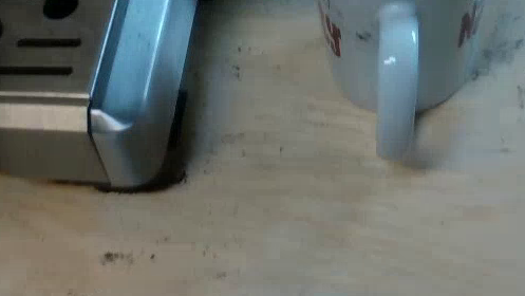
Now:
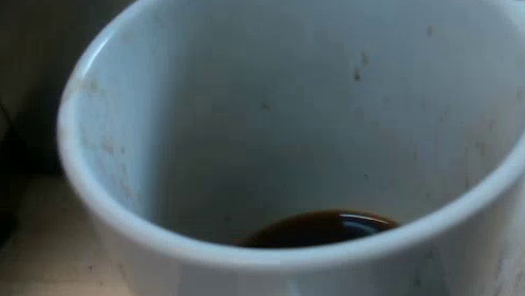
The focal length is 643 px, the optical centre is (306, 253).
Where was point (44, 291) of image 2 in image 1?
[244, 21]
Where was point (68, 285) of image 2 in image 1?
[256, 18]
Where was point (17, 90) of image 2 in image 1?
out of view
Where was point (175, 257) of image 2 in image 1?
out of view
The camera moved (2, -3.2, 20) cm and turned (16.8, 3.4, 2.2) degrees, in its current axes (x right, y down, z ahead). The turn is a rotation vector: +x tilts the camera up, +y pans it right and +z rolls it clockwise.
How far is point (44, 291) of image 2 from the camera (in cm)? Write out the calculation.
In image 1: (244, 21)
Lens distortion: small
Without the rotation = (244, 21) rotated by (-16.8, -3.4, -2.2) degrees = (205, 221)
Parallax in x = 205 - 44 = 161 px
Pixels from centre = 205 - 306 = -101 px
Depth = (focal length * move right - pixels from centre * move ahead) / parallax = (643 * 2 - (-101) * 20) / 161 = (1286 - (-2020)) / 161 = 3306 / 161 = 20.5 cm
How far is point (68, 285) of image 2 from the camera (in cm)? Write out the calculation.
In image 1: (256, 18)
Lens distortion: small
Without the rotation = (256, 18) rotated by (-16.8, -3.4, -2.2) degrees = (216, 218)
Parallax in x = 216 - 68 = 148 px
Pixels from centre = 216 - 306 = -90 px
Depth = (focal length * move right - pixels from centre * move ahead) / parallax = (643 * 2 - (-90) * 20) / 148 = (1286 - (-1800)) / 148 = 3086 / 148 = 20.9 cm
